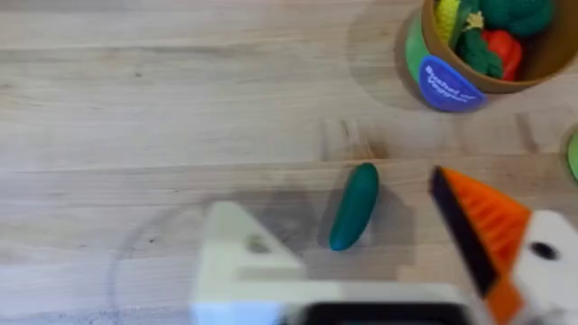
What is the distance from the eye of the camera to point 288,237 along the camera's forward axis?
336mm

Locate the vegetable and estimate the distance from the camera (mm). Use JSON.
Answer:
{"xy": [354, 207], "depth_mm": 311}

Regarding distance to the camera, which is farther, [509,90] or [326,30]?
[326,30]

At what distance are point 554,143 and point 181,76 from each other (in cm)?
41.7

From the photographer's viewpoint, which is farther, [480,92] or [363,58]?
[363,58]

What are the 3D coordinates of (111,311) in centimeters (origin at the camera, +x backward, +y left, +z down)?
(-32.0, 17.0, 14.1)

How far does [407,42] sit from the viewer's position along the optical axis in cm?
33.6

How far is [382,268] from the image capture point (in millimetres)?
333

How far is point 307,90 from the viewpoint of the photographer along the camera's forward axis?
0.364 m

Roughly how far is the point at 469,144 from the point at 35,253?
1.518 feet

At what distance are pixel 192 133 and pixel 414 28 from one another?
247 millimetres

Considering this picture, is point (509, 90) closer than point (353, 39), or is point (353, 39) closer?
point (509, 90)

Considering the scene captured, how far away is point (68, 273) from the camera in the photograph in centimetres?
32.4

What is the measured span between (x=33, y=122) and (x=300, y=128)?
0.285 meters

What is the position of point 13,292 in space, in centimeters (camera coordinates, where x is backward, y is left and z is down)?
(-32.0, 26.6, 12.3)

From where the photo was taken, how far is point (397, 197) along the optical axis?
346mm

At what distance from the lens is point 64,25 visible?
372 mm

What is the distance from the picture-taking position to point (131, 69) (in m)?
0.364
